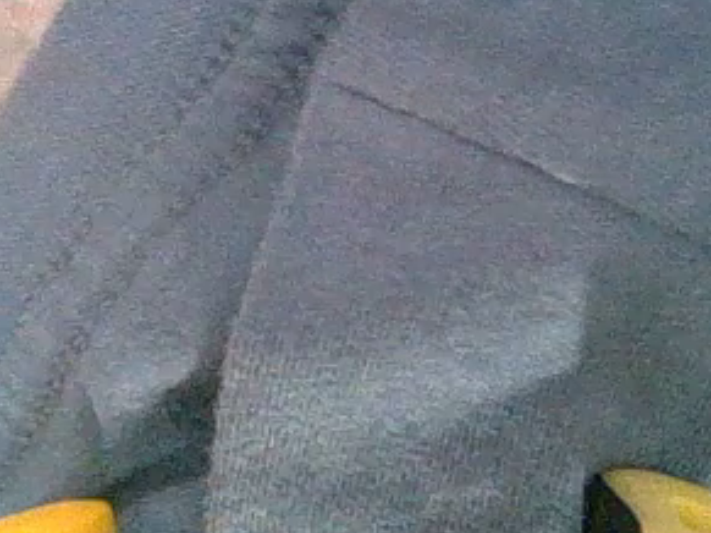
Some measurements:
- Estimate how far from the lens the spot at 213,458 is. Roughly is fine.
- 0.10 m
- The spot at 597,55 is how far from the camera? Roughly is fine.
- 0.08 m
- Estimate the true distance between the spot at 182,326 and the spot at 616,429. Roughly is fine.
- 0.04 m
